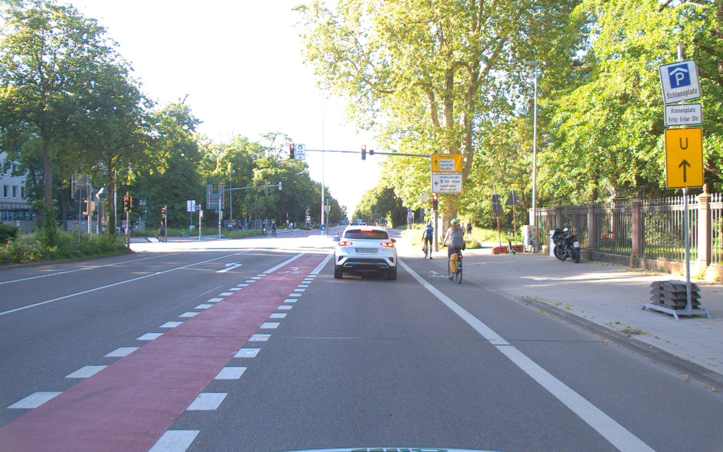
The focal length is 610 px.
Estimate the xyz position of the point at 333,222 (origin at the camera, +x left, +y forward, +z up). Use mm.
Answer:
(3436, 61086, -59)

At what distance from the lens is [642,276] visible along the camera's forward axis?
633 inches

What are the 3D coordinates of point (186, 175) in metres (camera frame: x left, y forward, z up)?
(22.63, 76.04, 5.57)

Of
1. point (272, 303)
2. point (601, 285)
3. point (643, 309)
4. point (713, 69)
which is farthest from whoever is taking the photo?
point (713, 69)

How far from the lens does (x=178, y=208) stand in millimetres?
74149

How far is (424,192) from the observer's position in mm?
34938

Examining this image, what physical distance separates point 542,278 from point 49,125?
20142 millimetres

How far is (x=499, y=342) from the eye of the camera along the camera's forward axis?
8110mm

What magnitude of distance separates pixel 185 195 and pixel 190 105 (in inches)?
445

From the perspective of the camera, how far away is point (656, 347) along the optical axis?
296 inches

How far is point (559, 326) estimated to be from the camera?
9625mm

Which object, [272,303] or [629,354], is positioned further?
[272,303]

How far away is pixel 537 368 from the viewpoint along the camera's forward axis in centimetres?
660

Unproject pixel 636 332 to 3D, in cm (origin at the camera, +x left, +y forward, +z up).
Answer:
(-376, 848, -146)

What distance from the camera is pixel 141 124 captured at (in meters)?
32.2

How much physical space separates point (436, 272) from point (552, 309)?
930cm

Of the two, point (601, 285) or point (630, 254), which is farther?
point (630, 254)

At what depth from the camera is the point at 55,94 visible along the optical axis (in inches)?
1046

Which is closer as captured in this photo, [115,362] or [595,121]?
[115,362]

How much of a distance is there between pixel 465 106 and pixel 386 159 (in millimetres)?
6856

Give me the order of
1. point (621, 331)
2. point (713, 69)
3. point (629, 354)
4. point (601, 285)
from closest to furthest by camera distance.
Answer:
point (629, 354)
point (621, 331)
point (601, 285)
point (713, 69)

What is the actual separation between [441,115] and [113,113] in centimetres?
2390

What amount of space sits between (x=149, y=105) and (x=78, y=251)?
784cm
